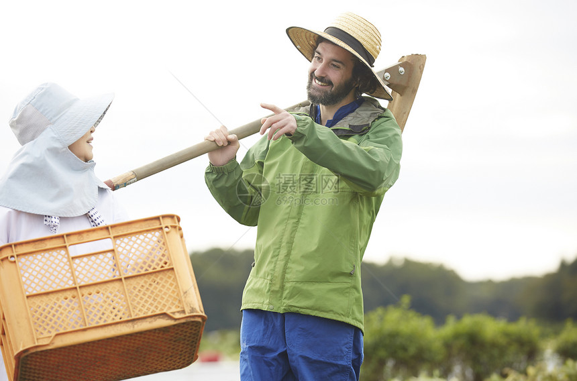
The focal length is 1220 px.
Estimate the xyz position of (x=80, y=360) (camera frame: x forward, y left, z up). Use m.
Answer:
(4.33, 0.74, -0.60)

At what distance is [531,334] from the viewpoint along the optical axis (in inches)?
532

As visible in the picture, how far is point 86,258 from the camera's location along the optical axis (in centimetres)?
430

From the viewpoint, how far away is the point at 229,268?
19672mm

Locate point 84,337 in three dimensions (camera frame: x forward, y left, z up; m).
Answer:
(4.11, 0.69, -0.49)

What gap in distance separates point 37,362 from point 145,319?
15.6 inches

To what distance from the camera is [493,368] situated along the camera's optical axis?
13117 millimetres

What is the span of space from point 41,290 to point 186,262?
537 millimetres

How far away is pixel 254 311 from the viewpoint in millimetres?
5465

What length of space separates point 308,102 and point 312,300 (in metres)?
1.50

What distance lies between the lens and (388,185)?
17.3 ft

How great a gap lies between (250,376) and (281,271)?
471 mm

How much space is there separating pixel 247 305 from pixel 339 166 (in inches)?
35.7

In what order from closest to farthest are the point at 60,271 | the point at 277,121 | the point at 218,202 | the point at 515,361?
the point at 60,271
the point at 277,121
the point at 218,202
the point at 515,361

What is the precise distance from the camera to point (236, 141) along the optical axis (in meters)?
5.84

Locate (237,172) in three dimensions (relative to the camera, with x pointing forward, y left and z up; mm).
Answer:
(5871, 247, 86)

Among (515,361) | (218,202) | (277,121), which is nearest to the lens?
(277,121)

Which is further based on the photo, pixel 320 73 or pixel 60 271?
pixel 320 73

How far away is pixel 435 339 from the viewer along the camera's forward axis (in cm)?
1258

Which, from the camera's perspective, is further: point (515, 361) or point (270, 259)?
point (515, 361)

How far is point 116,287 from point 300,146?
1.09 m

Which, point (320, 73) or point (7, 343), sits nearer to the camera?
point (7, 343)

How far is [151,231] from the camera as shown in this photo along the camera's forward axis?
14.4 ft
